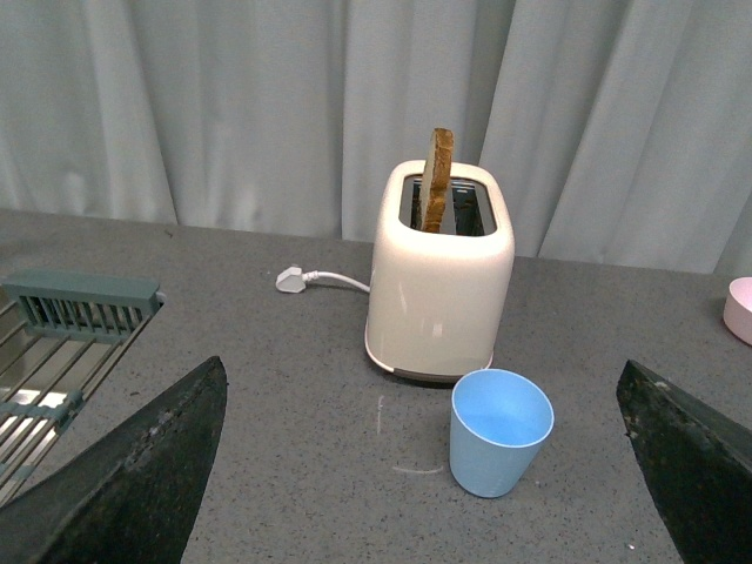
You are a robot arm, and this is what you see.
**the cup @ column 502, row 414, width
In cm, please. A rough figure will do.**
7

**Would you say the cup @ column 502, row 414 or the dish rack @ column 68, row 323 is farther from the camera?**
dish rack

**how far apart the cup @ column 502, row 414 and the dish rack @ column 68, row 323
In cm, please. A rough figure will do.**
56

